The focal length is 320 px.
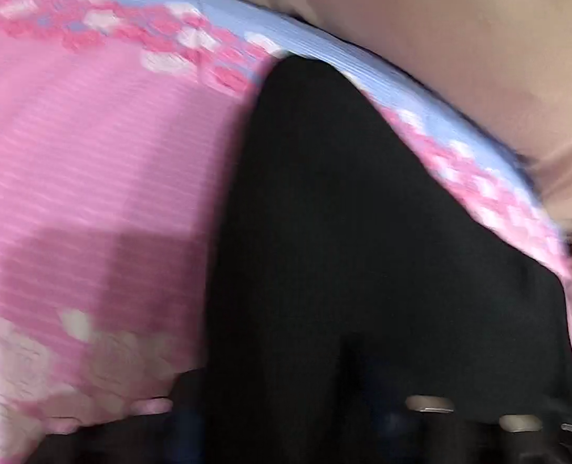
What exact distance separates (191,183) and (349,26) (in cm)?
30.3

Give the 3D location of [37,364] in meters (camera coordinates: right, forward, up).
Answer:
(-0.090, 0.083, -0.045)

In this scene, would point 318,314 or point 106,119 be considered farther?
point 106,119

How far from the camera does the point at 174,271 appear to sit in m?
0.130

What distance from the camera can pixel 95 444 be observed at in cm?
5.8

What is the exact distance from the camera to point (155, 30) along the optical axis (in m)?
0.216

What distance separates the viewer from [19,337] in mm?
84

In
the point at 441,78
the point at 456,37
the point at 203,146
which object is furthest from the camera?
the point at 441,78

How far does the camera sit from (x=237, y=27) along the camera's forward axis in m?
0.277

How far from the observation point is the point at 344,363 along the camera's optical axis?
0.372 feet

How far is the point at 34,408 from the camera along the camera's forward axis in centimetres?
7.4

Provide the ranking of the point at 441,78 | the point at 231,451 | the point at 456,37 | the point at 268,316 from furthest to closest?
the point at 441,78 → the point at 456,37 → the point at 268,316 → the point at 231,451

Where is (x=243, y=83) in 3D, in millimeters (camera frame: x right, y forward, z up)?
(-32, 227, 114)

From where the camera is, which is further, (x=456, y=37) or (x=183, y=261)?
(x=456, y=37)

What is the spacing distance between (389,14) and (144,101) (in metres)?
0.272

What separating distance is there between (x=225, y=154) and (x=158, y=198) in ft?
0.170

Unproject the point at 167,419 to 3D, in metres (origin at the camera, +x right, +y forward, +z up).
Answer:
(-0.031, 0.070, -0.048)

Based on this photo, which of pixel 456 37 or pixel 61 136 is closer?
pixel 61 136

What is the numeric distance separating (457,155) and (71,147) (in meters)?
0.421

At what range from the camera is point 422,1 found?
0.242 m

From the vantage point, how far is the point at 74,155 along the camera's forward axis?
0.432ft

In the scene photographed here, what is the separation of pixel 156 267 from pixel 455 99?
0.441 metres

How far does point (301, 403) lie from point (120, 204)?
113mm
